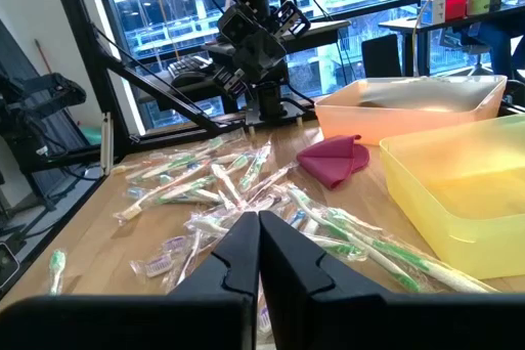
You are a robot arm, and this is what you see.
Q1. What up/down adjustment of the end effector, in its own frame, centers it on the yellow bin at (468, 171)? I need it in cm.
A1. down by 9.5

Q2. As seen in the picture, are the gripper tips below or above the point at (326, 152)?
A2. Below

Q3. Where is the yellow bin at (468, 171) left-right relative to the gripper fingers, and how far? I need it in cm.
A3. right by 28.4

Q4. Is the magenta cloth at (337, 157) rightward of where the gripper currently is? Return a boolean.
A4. True

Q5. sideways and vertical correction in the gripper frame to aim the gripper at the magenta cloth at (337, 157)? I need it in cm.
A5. right by 15.3; down by 11.2

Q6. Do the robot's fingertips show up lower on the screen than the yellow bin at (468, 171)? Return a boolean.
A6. True

